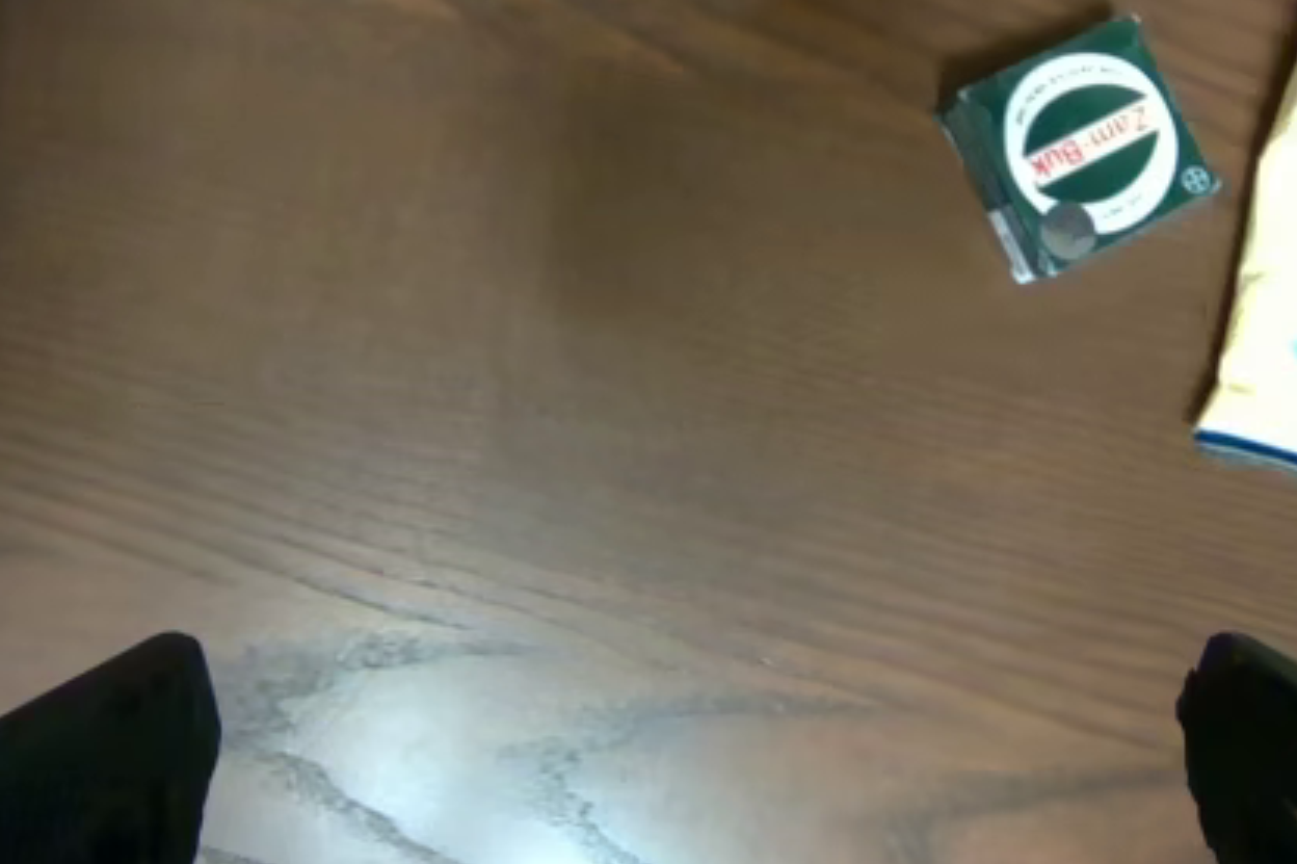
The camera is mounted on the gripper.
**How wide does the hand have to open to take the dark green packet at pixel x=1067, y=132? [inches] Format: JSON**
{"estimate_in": 2.5}

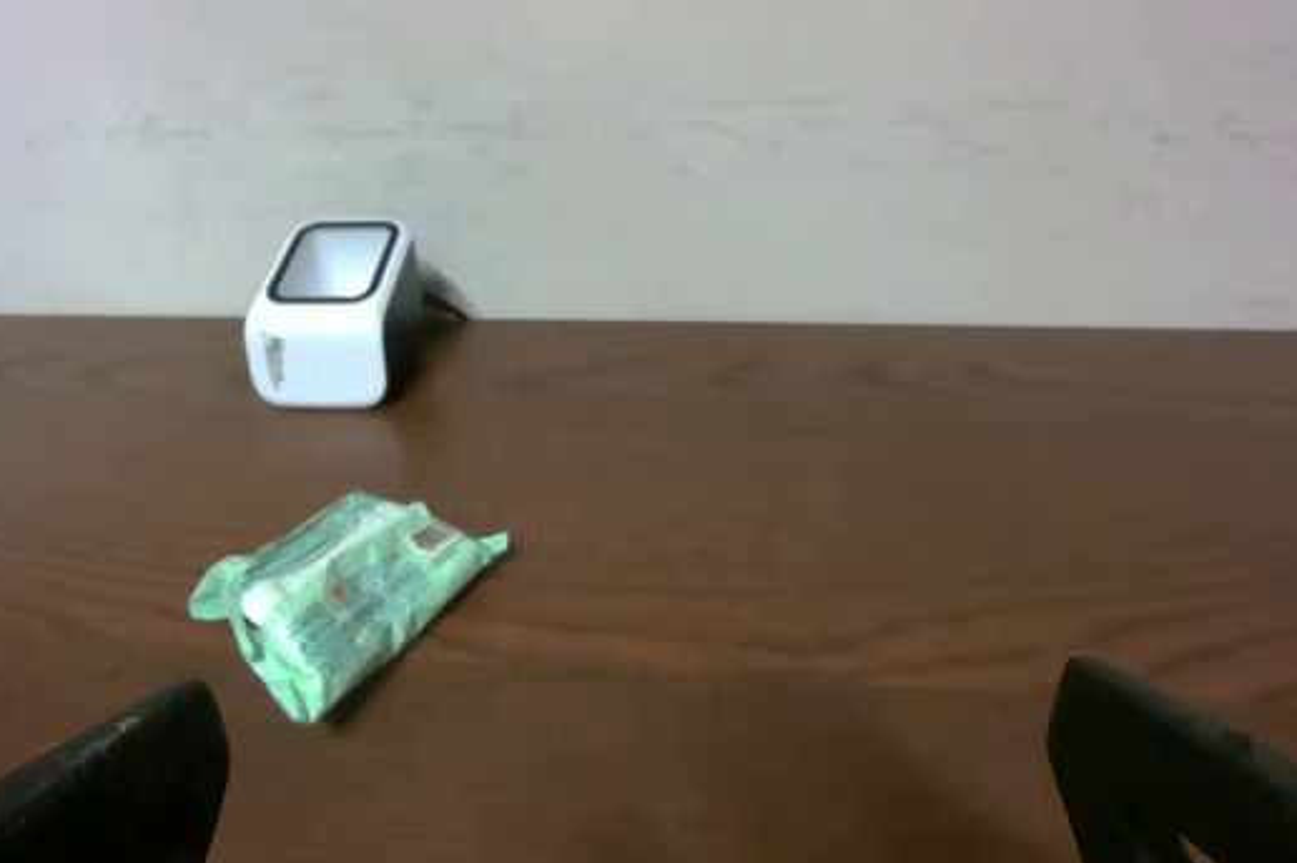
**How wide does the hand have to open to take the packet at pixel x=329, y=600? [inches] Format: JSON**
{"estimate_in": 2.5}

